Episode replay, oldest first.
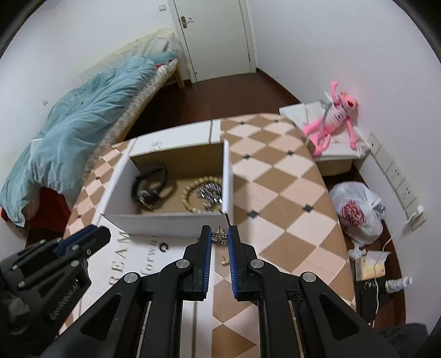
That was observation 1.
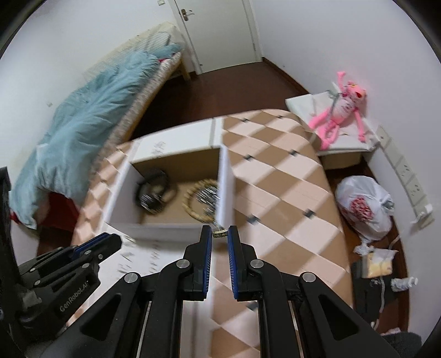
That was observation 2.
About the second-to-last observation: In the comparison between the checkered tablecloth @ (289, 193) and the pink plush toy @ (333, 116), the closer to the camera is the checkered tablecloth.
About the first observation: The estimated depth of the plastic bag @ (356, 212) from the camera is 44.3 cm.
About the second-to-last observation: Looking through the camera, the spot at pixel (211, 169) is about 28.7 cm away.
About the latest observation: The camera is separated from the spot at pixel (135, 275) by 6.1 cm.
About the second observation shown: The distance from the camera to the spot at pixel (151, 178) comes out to 28.6 cm.
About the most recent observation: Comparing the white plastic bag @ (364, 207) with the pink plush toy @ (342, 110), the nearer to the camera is the white plastic bag.
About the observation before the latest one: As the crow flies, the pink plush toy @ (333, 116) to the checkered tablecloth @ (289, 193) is 65.4 cm.
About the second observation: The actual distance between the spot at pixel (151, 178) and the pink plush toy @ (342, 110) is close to 79.3 cm.
